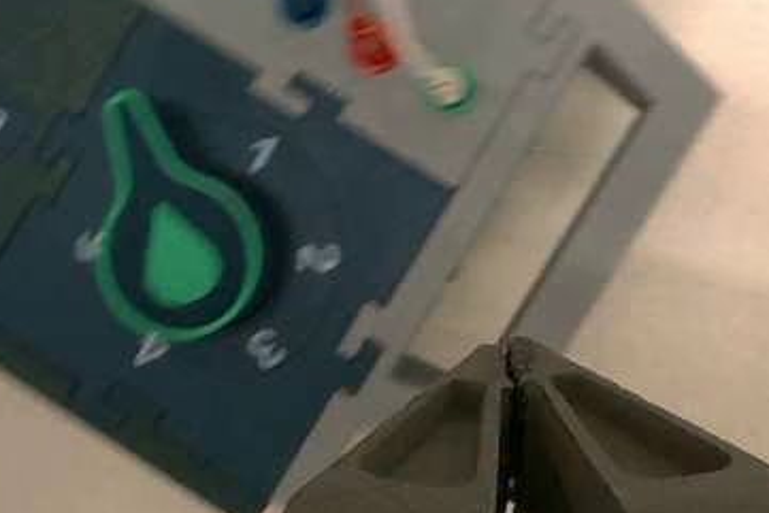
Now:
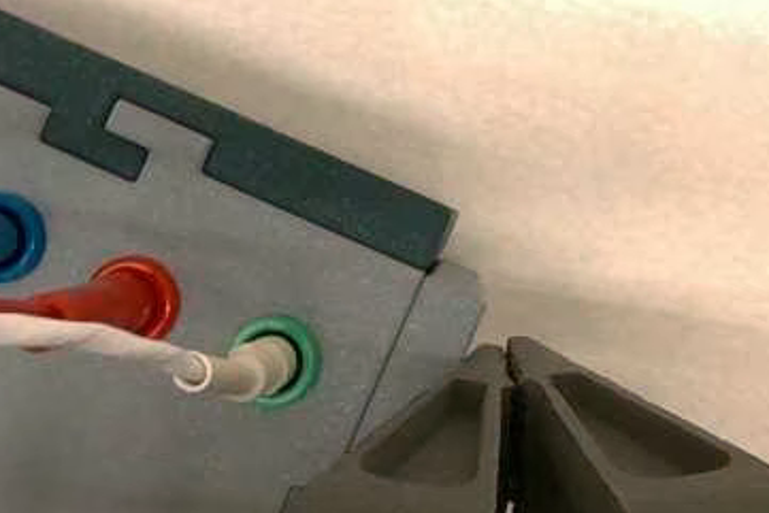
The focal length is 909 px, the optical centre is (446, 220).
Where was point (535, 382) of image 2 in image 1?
on the gripper
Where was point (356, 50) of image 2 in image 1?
out of view
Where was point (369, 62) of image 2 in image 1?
out of view
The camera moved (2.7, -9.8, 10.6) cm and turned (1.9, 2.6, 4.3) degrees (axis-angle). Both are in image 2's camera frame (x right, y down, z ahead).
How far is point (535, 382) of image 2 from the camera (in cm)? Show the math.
In image 1: it moves with the camera, so can't triangulate
Depth: about 11.8 cm
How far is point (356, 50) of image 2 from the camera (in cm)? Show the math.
In image 1: out of view, so can't triangulate
Depth: about 22.7 cm
